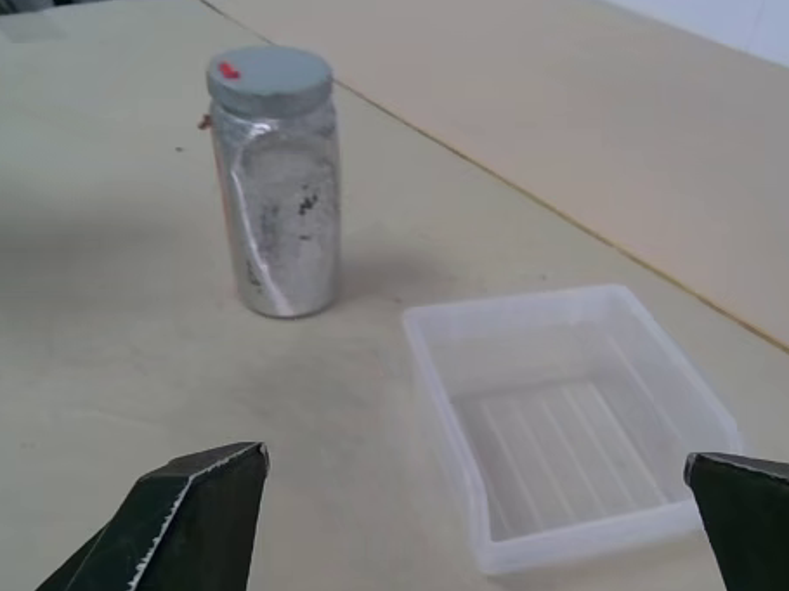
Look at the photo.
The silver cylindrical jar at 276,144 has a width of 5.0 cm.
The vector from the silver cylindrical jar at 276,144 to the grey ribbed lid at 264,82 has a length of 2.3 cm.
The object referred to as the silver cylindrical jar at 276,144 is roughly 11.4 cm long.
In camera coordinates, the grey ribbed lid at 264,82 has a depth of 26.9 cm.
